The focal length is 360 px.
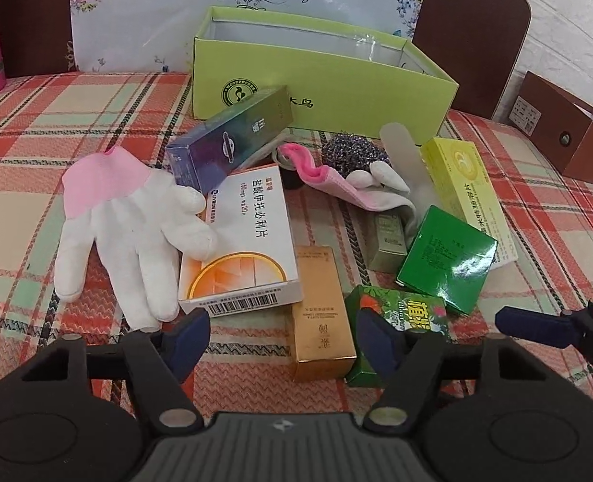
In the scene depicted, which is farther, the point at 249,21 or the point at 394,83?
the point at 249,21

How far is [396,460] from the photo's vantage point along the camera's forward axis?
5.0 cm

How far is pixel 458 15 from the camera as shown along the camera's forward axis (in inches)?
16.43

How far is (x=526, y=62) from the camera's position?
1.634ft

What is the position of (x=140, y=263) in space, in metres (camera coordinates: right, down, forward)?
(-0.092, 0.014, 0.197)

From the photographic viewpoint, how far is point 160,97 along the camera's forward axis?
1.179 ft

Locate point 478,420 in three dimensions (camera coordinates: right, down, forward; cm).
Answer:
(3.5, 3.5, 5.6)

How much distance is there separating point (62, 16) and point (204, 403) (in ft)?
1.647

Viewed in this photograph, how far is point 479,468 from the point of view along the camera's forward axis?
0.144ft

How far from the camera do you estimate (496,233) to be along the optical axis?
0.896 feet

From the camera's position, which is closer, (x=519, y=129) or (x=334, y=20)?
(x=334, y=20)

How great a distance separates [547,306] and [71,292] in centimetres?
37.6

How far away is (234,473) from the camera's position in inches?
1.84

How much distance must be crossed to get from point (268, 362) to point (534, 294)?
0.251m

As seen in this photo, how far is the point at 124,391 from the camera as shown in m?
0.155

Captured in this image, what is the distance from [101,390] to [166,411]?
125mm

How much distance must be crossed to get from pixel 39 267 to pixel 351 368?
20.8 cm

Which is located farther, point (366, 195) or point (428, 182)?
point (428, 182)

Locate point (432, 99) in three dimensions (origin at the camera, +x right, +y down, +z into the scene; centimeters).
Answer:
(14.9, -15.3, 34.8)

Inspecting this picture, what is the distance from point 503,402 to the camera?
0.196 ft

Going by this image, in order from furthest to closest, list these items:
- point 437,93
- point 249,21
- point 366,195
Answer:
point 249,21, point 437,93, point 366,195

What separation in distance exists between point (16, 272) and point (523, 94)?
753 millimetres

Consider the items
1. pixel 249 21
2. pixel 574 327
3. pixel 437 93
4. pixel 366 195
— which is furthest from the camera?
pixel 249 21
